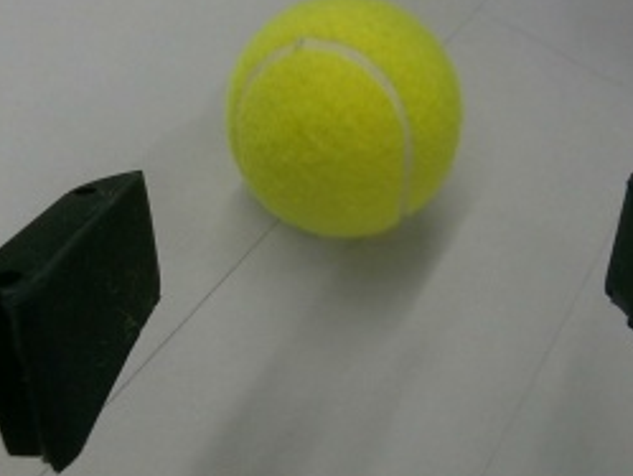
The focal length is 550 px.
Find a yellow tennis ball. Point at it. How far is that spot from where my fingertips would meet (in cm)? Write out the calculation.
Where the fingertips would meet: at (372, 225), depth ≈ 10.8 cm
Yellow tennis ball: at (341, 90), depth ≈ 12.9 cm
Ahead = object depth − fingertip depth = 12.9 − 10.8 = 2.1 cm
Right of the fingertips ≈ -0.6 cm
Down from the fingertips ≈ -3.3 cm
Distance = √(ahead² + right² + down²) = √(2.1² + (-0.6)² + (-3.3)²) = 4.0 cm
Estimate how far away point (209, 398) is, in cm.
15.0
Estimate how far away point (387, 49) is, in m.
0.133
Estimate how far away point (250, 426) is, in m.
0.147
